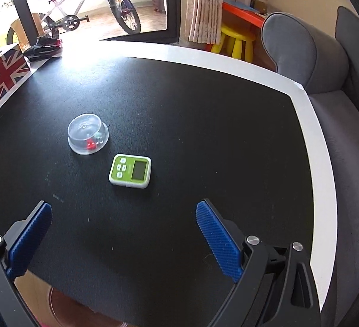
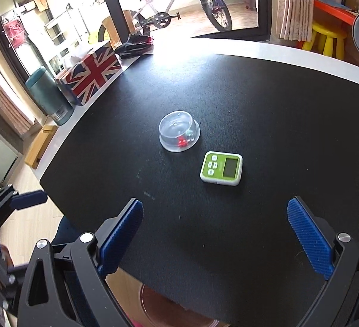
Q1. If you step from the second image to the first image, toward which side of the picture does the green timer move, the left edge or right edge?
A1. Left edge

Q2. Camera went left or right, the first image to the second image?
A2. Left

